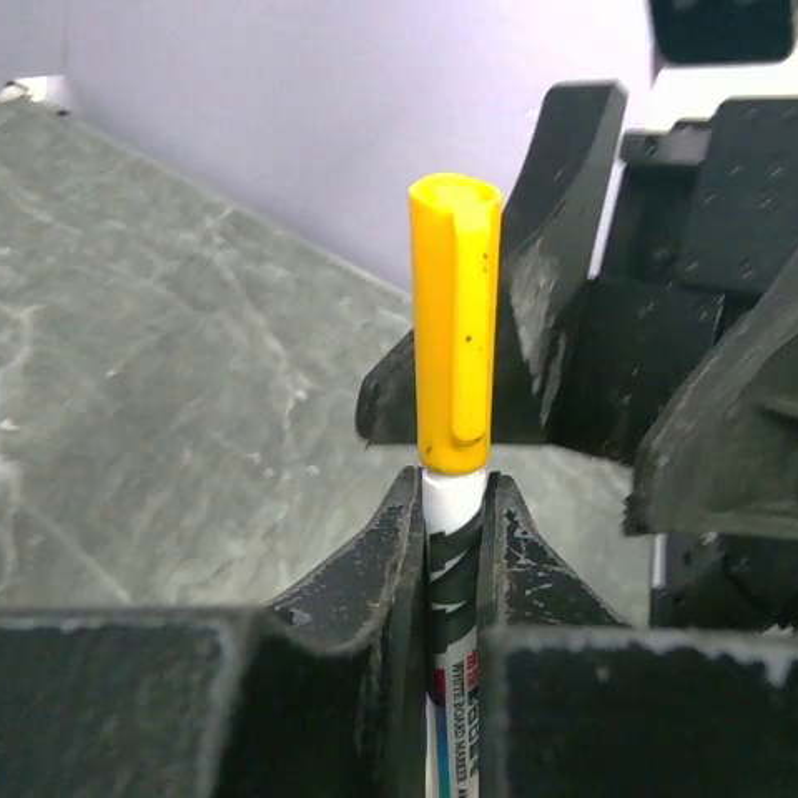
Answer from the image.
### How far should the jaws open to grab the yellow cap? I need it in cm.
1.1 centimeters

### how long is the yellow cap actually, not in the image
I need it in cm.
4.4 centimeters

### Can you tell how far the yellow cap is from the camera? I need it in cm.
9.0 centimeters

